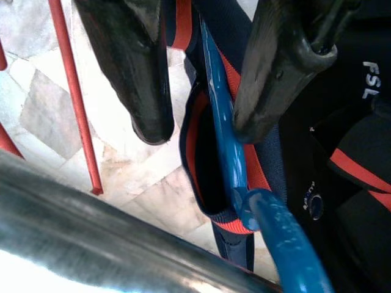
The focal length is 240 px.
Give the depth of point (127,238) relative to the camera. 6.2 cm, roughly.
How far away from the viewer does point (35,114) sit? Its depth is about 91.5 cm.
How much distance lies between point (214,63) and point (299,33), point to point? Straight line: 6.7 cm.
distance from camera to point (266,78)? It's about 6.6 cm away.
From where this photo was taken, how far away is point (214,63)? The depth is 12.0 cm.
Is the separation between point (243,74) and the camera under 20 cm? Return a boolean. true
